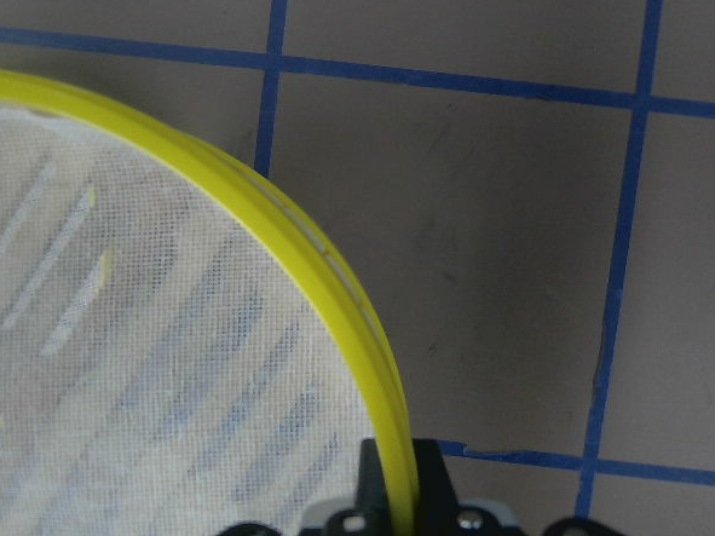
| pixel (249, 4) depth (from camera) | 13.9 inches. |
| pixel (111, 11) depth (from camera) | 14.0 inches. |
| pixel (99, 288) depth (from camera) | 6.1 inches. |
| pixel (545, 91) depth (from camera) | 13.9 inches. |
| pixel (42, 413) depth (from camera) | 6.3 inches. |
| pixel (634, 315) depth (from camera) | 14.3 inches. |
